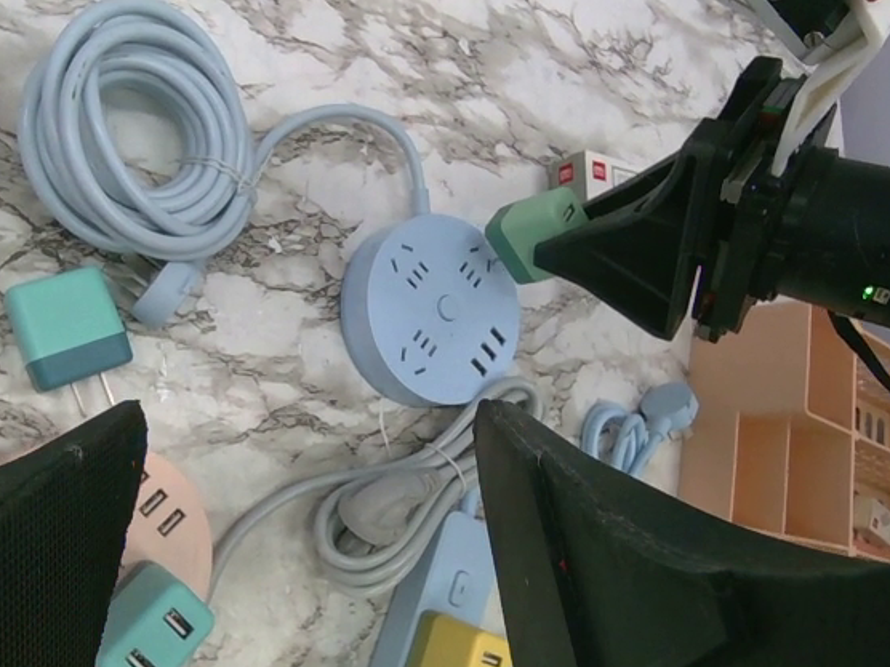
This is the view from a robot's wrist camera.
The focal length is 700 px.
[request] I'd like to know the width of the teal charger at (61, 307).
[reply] Approx. 4.1 cm
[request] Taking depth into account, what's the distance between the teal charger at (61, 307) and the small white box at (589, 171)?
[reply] Approx. 34.0 cm
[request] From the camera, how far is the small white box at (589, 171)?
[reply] Approx. 45.7 cm
